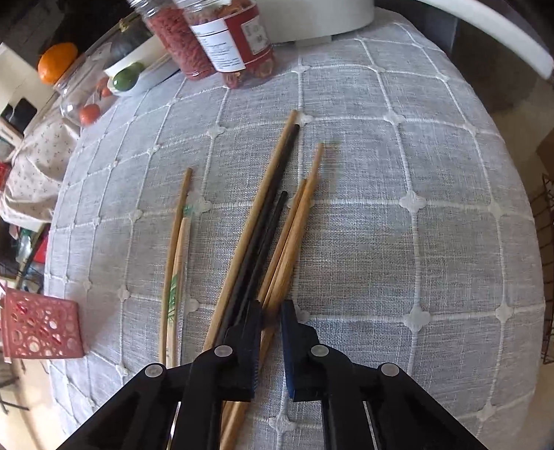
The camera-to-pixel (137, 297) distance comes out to 151 millimetres.
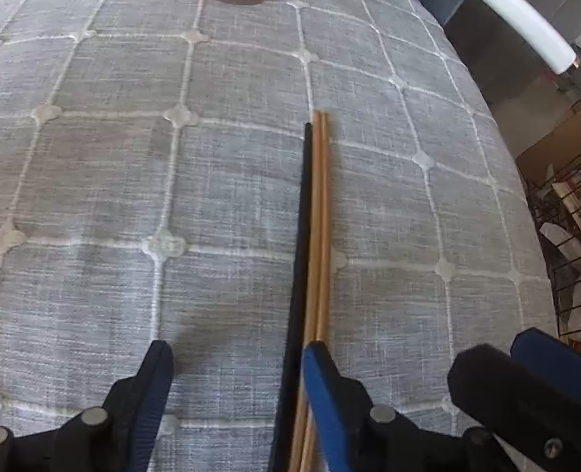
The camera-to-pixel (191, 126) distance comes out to 158 millimetres.
